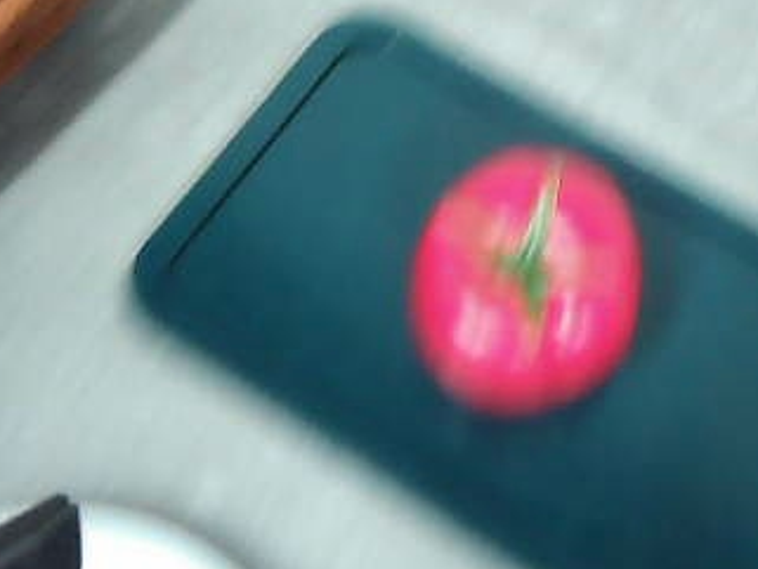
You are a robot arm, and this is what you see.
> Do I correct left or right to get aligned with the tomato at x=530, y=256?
Right.
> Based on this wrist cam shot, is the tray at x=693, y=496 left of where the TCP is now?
No.
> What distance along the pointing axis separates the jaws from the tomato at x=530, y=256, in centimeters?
20.5 centimeters.
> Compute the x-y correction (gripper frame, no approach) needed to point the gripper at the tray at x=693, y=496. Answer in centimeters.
Right: 7.6 centimeters; down: 13.4 centimeters.
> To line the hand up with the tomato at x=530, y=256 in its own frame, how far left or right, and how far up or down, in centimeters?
Right: 1.7 centimeters; down: 4.3 centimeters.
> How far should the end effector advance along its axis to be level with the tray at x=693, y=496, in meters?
0.210 meters.
